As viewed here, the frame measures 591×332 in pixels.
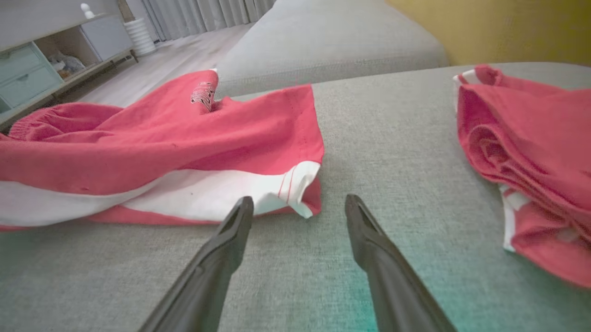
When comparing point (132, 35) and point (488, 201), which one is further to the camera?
point (132, 35)

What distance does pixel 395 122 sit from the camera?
0.642ft

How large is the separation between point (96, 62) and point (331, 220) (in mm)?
2873

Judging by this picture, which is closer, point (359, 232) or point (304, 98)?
point (359, 232)

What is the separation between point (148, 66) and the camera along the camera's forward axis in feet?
7.250

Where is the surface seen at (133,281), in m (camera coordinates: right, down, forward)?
(-0.093, 0.056, 0.127)

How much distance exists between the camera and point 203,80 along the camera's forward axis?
0.257 meters

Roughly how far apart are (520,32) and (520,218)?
441 millimetres

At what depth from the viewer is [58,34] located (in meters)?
1.850

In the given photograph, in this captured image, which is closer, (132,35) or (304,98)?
(304,98)

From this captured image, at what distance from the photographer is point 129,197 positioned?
145 mm

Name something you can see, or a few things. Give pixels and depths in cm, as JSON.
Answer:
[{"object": "white leg hem", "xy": [300, 184], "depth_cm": 12.0}]

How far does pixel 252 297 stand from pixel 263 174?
0.070 m

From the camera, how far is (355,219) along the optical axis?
0.297 ft

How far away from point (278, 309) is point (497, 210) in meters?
0.130

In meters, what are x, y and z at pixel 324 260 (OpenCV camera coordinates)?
(0.015, 0.040, 0.119)

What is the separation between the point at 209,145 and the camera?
14.0 centimetres

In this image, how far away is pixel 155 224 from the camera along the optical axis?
0.153 metres
